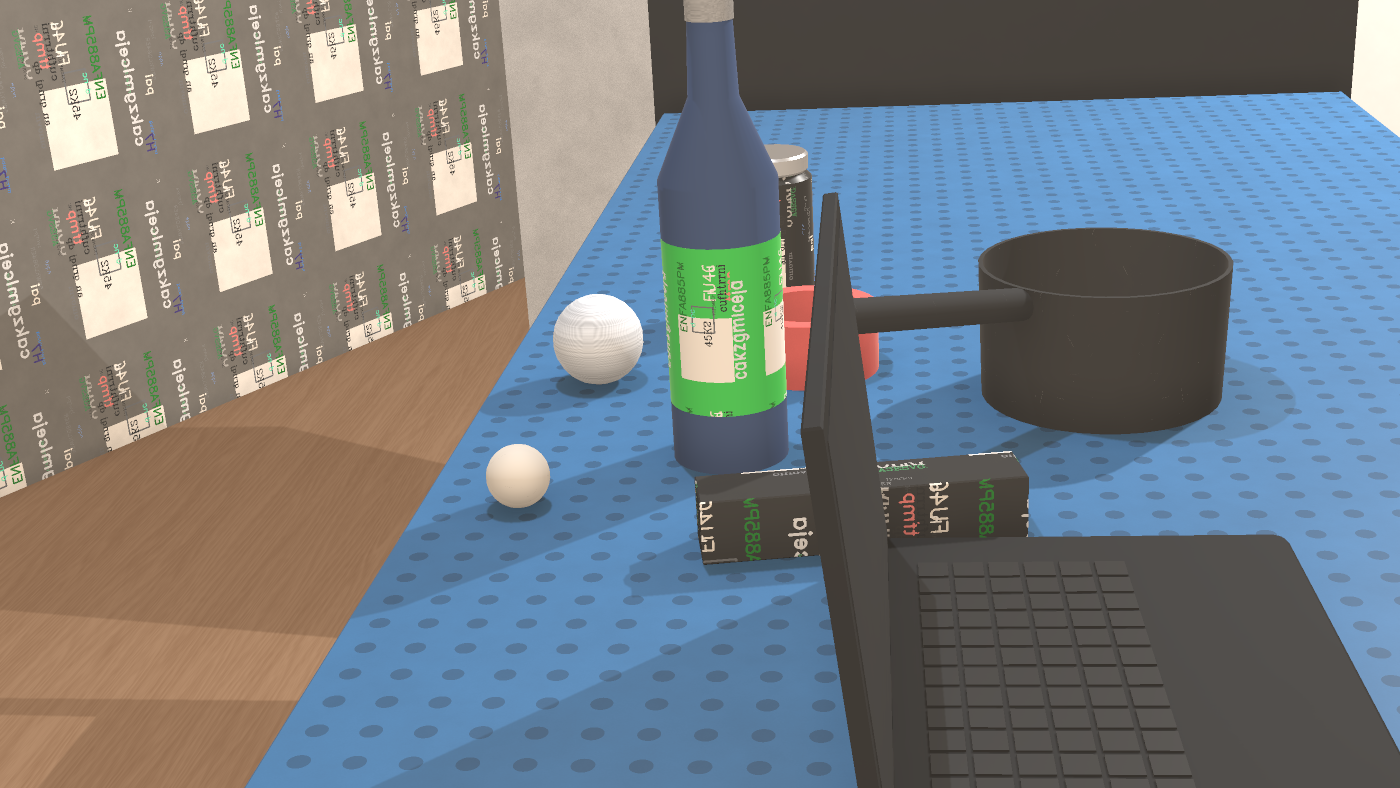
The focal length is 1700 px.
(1) I'd like the distance from the camera to the spot at (398, 47).
Solution: 4255 millimetres
(2) I'd like the distance from the camera to the ball located at (518, 475).
Solution: 1042 millimetres
(3) I'd like the distance from the camera to the bottle located at (722, 266).
Solution: 1047 millimetres
(4) I'd like the distance from the camera to the box located at (908, 499).
Solution: 971 millimetres
(5) I'd like the distance from the camera to the laptop located at (1064, 633).
Solution: 853 millimetres
(6) I'd like the distance from the camera to the spot at (721, 616).
Solution: 917 millimetres
(7) For this image, determine the depth of the spot at (1121, 241).
Solution: 1241 millimetres
(8) How far apart, point to point, are the ball located at (518, 475) and the laptop located at (1064, 633)?
Solution: 356 millimetres
